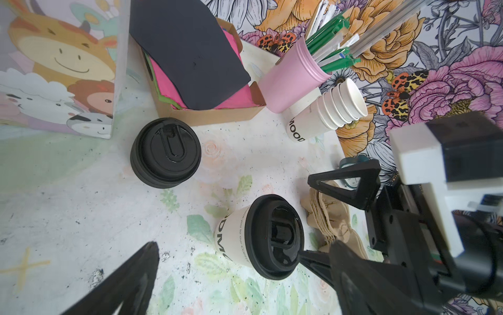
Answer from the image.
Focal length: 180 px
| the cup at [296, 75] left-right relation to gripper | right |
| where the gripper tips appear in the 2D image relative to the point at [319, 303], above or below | above |
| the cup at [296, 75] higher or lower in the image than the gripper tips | higher |
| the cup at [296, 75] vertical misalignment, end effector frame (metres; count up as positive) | 0.05 |
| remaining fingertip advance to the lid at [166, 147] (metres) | 0.14 |
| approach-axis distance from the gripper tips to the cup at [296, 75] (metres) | 0.37 |
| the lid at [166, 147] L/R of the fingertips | left |
